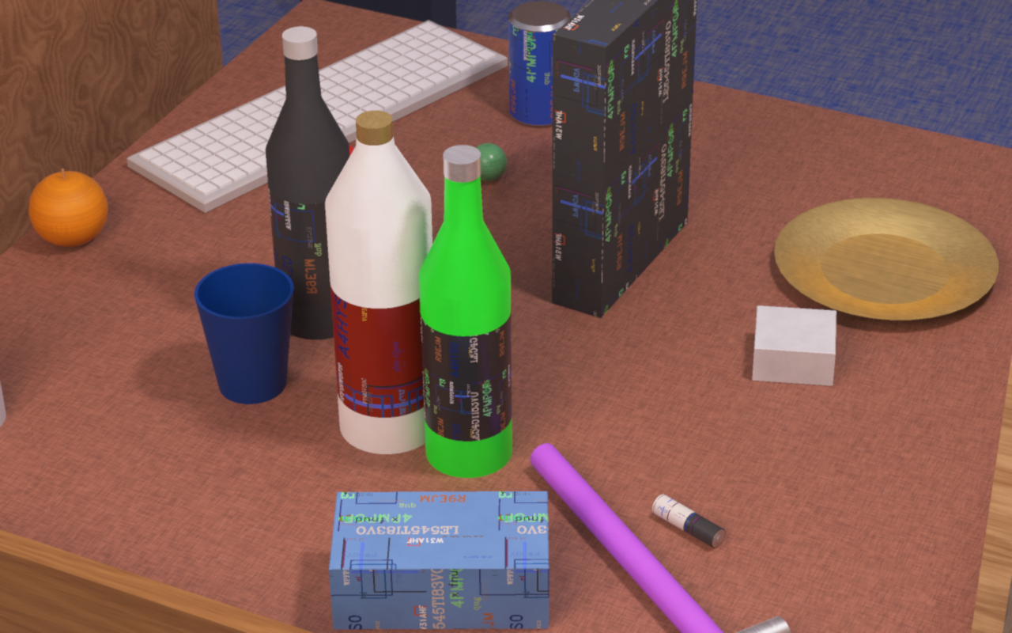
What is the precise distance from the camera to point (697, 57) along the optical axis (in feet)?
13.81

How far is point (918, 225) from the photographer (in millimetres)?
2245

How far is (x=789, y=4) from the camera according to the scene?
4383 millimetres

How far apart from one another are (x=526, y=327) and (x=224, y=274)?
0.29m

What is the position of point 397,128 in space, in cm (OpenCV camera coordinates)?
(-11.7, -20.3, 243.3)

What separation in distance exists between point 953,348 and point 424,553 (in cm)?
60.1

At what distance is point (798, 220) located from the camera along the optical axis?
88.30 inches

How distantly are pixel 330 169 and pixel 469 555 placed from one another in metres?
0.43

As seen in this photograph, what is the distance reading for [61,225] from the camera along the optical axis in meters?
2.20

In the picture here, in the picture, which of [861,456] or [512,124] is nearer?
[861,456]

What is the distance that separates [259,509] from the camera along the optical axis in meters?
1.91

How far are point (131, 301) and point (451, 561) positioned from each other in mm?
559

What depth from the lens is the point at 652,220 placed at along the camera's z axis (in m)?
2.18

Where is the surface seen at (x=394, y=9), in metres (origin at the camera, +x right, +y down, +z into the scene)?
(-0.205, -0.563, 4.135)

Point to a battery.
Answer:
(689,521)

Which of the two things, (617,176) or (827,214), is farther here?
(827,214)

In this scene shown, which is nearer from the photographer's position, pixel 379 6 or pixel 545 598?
pixel 545 598

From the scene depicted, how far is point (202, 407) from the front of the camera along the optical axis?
6.654ft

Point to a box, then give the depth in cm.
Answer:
(794, 346), 203.3 cm
